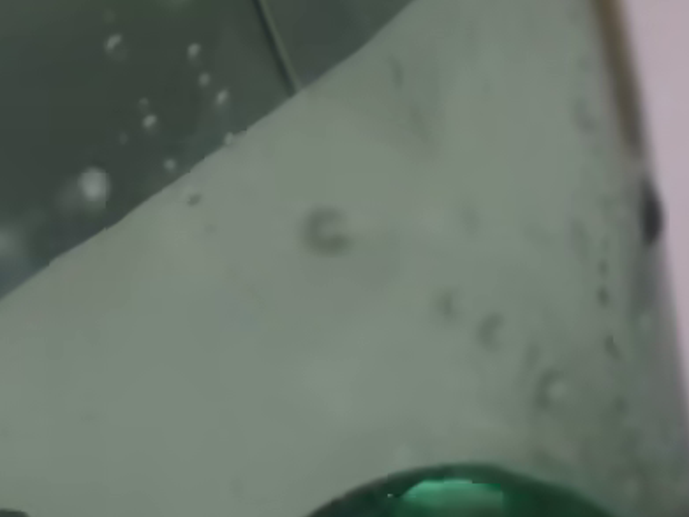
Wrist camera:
From the viewpoint of this photo, the surface at x=647, y=74 is 315 mm away.
The camera is separated from the surface at x=675, y=214 by 266 mm.
In camera coordinates, the surface at x=651, y=83 has a depth of 312 mm.
The surface at x=633, y=34 has a depth from the camera of 334 mm.
